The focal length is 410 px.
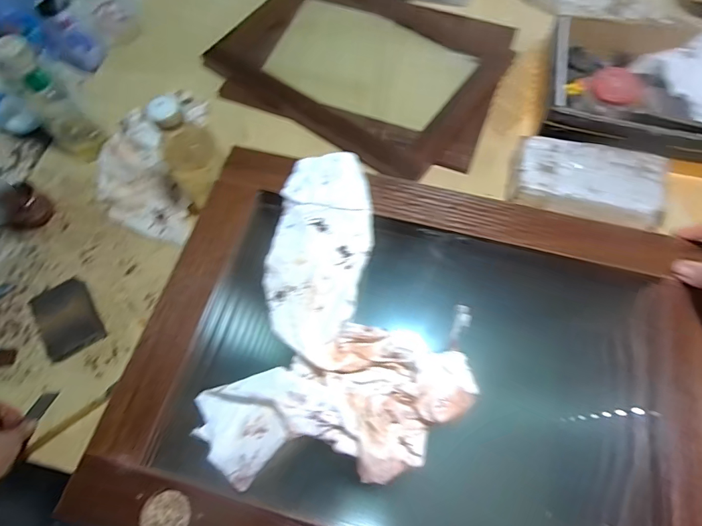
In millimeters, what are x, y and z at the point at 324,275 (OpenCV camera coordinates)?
(-24, 11, 367)

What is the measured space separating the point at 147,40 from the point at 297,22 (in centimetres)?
29.9

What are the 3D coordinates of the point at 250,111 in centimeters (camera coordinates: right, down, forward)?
(-17.7, -26.7, 72.3)

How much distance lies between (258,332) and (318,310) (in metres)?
0.185

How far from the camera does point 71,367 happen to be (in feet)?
1.853

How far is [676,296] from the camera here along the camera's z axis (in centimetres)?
35.2

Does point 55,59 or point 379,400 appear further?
point 55,59

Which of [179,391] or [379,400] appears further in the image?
[179,391]

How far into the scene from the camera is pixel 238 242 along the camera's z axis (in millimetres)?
388

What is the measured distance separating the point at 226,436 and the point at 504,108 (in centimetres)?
69.2

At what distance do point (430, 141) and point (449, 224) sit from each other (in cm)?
32.7

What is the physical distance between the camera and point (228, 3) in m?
0.944

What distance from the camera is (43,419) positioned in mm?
538

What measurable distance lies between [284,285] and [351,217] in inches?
3.53

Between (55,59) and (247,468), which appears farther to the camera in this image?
(55,59)

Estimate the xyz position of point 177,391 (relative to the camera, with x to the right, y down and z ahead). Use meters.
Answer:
(-0.145, 0.108, 0.342)

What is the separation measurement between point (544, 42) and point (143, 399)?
874 mm

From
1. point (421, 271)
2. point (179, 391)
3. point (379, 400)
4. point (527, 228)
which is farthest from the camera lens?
point (421, 271)

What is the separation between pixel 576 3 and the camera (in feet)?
2.562

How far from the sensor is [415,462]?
28.4 centimetres

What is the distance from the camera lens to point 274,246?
38.3 cm

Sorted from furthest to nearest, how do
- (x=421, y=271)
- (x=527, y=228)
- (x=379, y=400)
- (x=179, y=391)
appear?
(x=421, y=271) > (x=527, y=228) > (x=179, y=391) > (x=379, y=400)

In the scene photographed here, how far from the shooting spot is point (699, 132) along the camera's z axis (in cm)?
61.5
